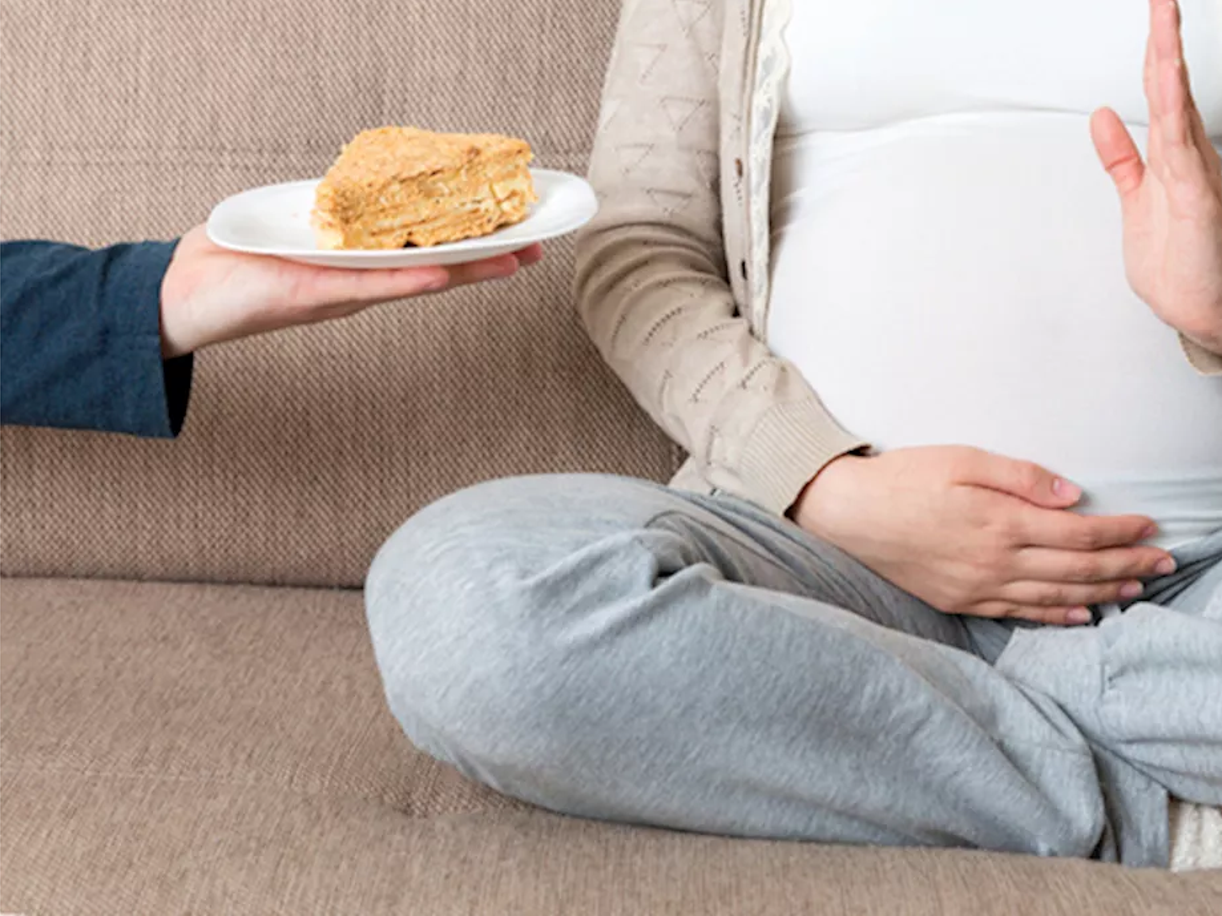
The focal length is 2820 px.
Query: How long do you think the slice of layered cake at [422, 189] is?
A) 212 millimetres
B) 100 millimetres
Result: B) 100 millimetres
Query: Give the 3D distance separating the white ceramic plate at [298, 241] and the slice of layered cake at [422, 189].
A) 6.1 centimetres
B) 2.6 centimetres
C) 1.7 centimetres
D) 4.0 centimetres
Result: A) 6.1 centimetres
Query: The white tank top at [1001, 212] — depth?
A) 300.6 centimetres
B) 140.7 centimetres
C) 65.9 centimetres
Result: B) 140.7 centimetres
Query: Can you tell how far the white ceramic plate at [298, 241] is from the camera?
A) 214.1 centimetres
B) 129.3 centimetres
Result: B) 129.3 centimetres
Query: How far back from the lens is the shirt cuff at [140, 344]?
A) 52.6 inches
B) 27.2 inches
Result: A) 52.6 inches
